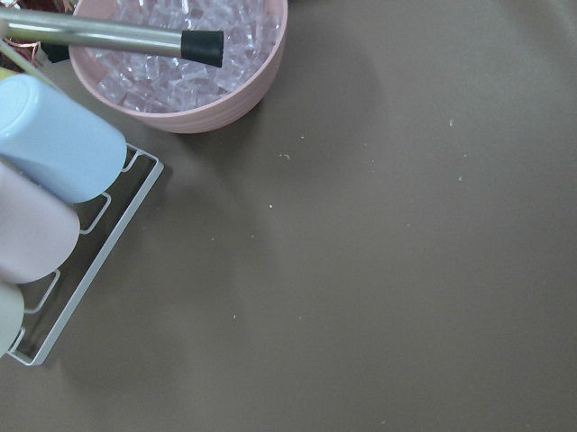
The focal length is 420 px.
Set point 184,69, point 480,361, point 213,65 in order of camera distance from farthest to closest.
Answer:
point 184,69
point 213,65
point 480,361

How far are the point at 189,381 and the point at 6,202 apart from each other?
0.206 meters

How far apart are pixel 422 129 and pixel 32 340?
42.7 cm

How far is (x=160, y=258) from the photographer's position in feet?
1.330

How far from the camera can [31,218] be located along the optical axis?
292 millimetres

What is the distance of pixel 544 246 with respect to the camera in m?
0.369

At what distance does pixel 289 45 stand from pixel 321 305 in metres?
0.283

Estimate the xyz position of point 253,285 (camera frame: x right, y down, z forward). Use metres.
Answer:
(-0.032, 0.062, 0.387)

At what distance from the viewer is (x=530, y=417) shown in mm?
329

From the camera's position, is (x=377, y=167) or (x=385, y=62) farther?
(x=385, y=62)

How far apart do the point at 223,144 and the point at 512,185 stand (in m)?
0.283

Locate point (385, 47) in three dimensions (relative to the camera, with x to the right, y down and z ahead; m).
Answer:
(0.103, -0.182, 0.446)

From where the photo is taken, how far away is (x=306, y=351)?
0.366 metres

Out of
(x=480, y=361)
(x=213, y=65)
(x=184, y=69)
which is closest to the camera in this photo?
(x=480, y=361)

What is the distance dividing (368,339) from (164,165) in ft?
0.868

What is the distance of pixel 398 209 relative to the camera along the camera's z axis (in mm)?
393

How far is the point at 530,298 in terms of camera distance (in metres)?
0.357

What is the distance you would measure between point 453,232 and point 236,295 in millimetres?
206

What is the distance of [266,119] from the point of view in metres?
0.437

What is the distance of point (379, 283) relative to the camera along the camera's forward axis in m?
0.375

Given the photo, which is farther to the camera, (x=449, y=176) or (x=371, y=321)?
(x=449, y=176)

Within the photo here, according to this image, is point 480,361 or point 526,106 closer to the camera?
point 480,361

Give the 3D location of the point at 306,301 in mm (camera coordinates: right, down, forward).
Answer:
(16, 75, 378)
